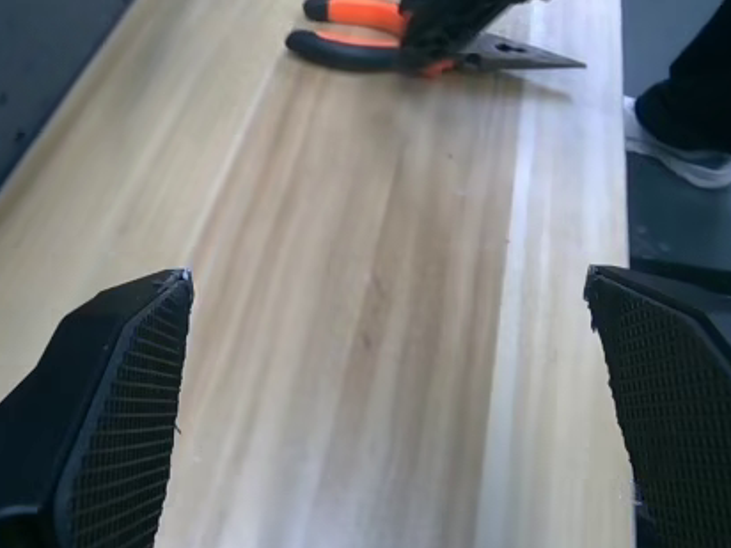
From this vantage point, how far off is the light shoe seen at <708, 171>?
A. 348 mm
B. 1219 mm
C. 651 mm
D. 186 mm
B.
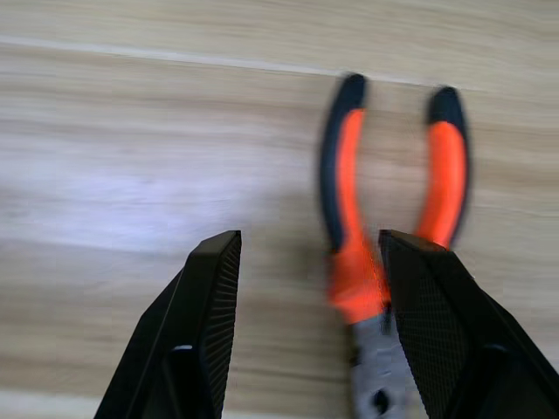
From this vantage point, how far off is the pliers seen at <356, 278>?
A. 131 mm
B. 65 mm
A.
